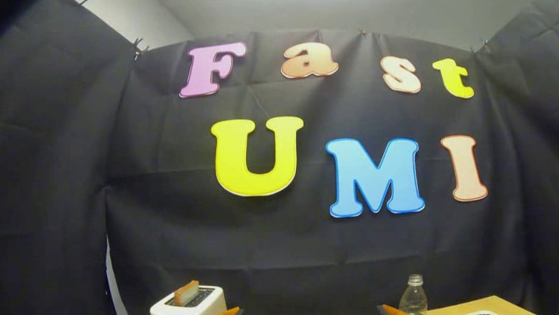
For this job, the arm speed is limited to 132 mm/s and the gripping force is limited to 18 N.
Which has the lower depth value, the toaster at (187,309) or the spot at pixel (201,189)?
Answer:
toaster at (187,309)
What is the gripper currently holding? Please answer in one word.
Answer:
Nothing
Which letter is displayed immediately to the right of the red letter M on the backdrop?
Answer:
The M is blue; an I follows it.
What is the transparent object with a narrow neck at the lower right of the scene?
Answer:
It is a clear plastic bottle.
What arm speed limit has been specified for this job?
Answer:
The arm speed is limited to 132 mm/s.
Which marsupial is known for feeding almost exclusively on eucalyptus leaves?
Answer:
The koala
